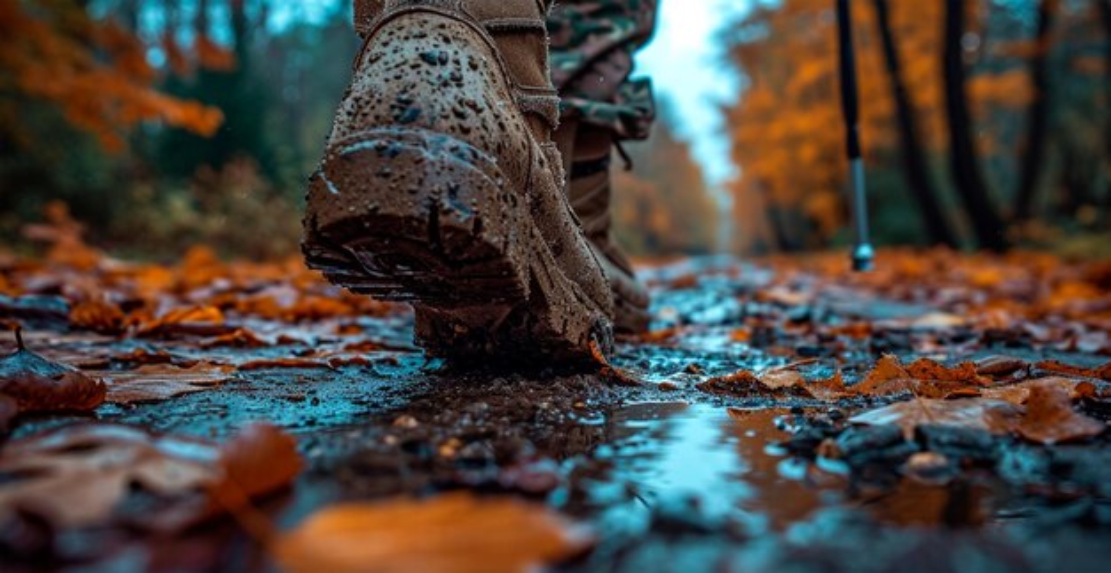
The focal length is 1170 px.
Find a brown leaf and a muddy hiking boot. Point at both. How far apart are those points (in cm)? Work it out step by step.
Brown leaf: at (943, 414), depth ≈ 53.3 cm
Muddy hiking boot: at (600, 217), depth ≈ 101.3 cm
Gap across the image ≈ 18.2 cm
Depth gap = 101.3 - 53.3 = 48.0 cm
Total distance = √(gap across the image² + depth gap²) = √(18.2² + 48.0²) = 51.3 cm
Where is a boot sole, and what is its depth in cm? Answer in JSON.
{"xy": [446, 249], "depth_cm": 58.5}
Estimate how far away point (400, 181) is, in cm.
57.1
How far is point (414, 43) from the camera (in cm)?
63.6
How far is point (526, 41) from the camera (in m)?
0.710
